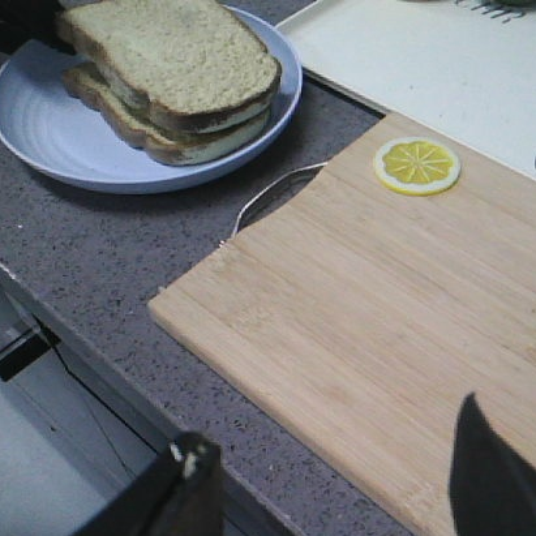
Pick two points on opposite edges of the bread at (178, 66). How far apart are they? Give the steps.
True size ≈ 12.5 cm
Opposite edges: (97, 66), (279, 66)
Size in the image = 279 − 97 = 182 px
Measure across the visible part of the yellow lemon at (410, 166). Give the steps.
True size ≈ 5.9 cm
Opposite edges: (373, 166), (461, 166)
Size in the image = 461 − 373 = 88 px
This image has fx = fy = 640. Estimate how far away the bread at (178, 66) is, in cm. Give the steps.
Depth = focal length × true size ÷ size in the image = 640 × 12.5 ÷ 182 = 44.0 cm
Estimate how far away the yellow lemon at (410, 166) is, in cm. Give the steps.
Depth = focal length × true size ÷ size in the image = 640 × 5.9 ÷ 88 = 42.9 cm
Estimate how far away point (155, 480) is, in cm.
9.3
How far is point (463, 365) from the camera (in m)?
0.343
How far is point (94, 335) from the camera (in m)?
0.373
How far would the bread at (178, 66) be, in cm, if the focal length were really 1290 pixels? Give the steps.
Depth = focal length × true size ÷ size in the image = 1290 × 12.5 ÷ 182 = 88.6 cm
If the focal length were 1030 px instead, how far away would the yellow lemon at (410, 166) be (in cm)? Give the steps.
Depth = focal length × true size ÷ size in the image = 1030 × 5.9 ÷ 88 = 69.1 cm
